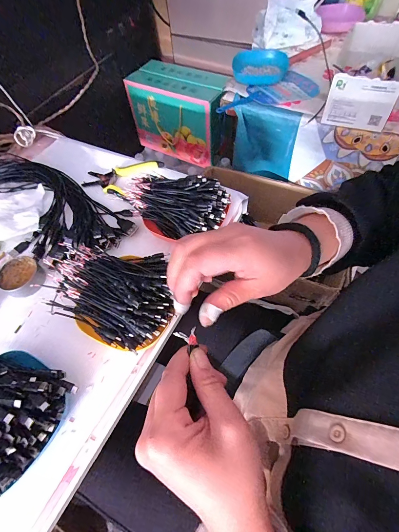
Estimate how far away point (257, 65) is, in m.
0.69
